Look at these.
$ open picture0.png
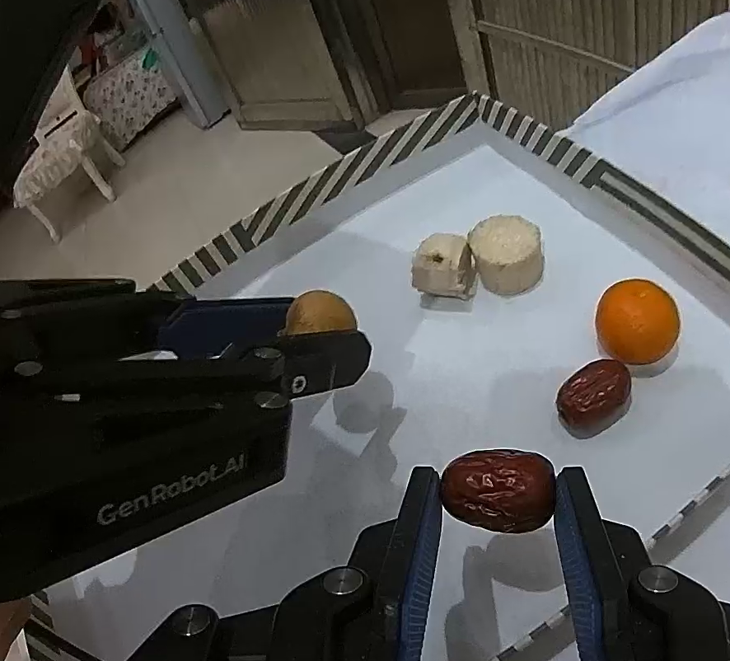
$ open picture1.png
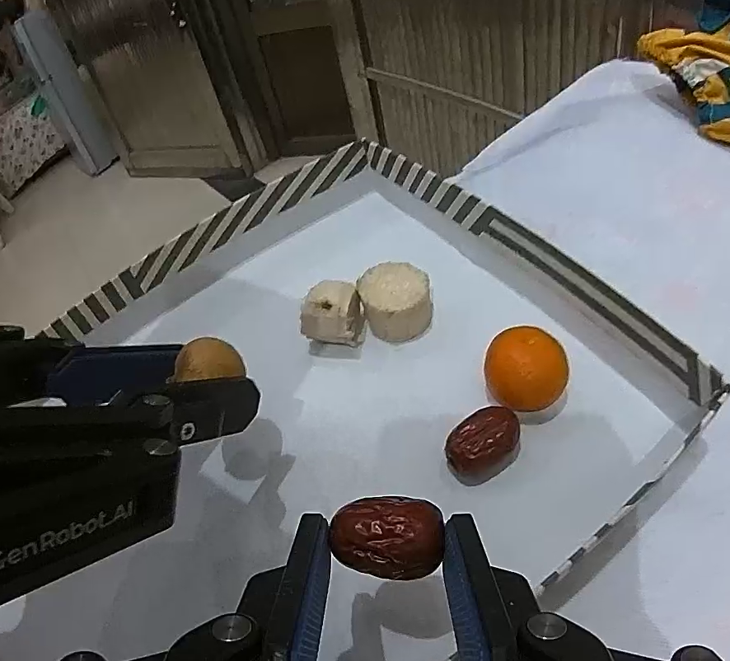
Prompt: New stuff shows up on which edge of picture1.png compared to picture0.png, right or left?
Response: Right.

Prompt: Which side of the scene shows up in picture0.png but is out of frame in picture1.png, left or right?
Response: Left.

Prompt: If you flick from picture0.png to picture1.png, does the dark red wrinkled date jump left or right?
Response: Left.

